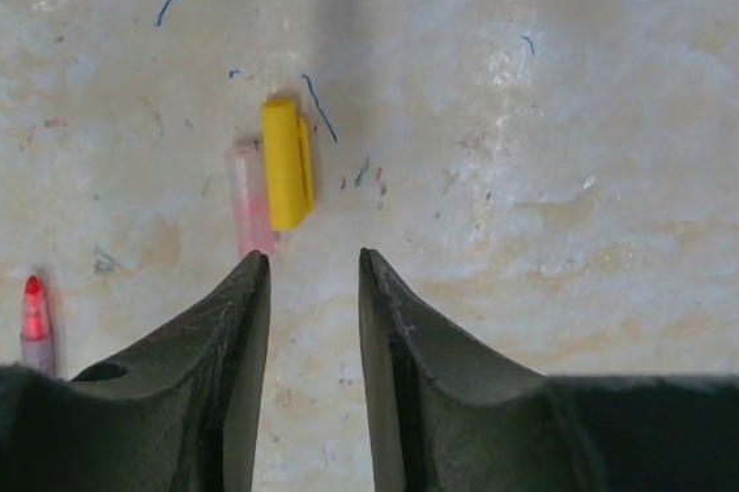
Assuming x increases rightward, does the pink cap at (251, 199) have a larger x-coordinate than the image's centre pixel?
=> no
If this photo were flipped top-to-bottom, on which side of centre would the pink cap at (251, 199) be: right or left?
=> left
